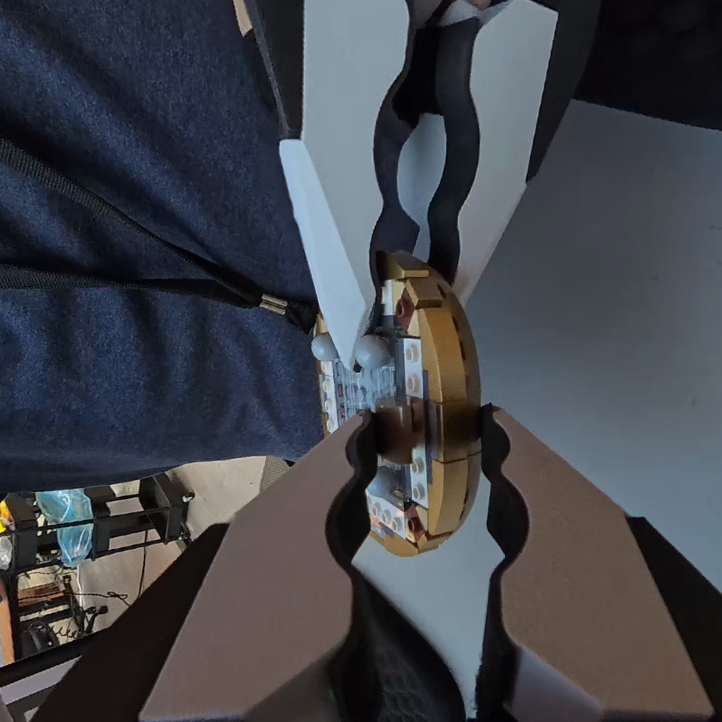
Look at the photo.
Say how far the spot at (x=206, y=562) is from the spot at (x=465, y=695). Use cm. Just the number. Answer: 30.8
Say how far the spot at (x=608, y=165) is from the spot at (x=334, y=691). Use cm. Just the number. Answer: 25.9
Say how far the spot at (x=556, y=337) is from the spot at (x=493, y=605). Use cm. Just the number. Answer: 21.9
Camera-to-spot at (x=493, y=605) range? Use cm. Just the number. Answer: 7.0
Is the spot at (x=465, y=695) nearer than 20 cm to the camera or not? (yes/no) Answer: No
